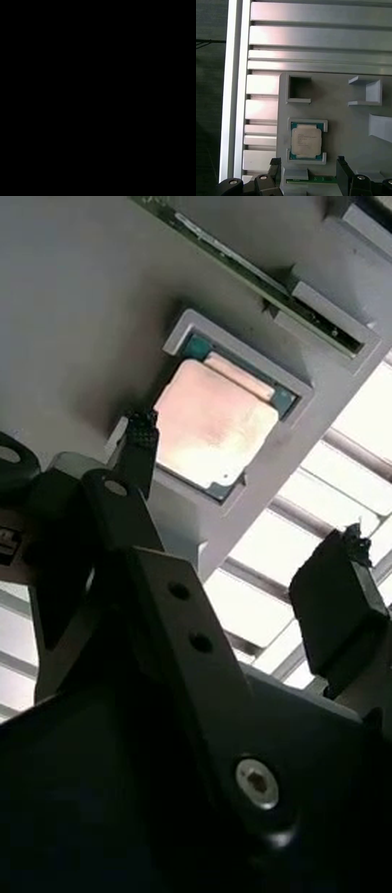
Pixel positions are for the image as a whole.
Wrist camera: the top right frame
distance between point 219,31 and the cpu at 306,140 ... 1.20 m.
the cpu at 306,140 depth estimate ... 0.23 m.
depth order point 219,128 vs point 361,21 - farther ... Point 219,128.
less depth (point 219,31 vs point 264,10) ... Point 264,10.
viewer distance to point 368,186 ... 0.09 m.
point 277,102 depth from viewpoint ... 0.26 m.
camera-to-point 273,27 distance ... 0.26 m.
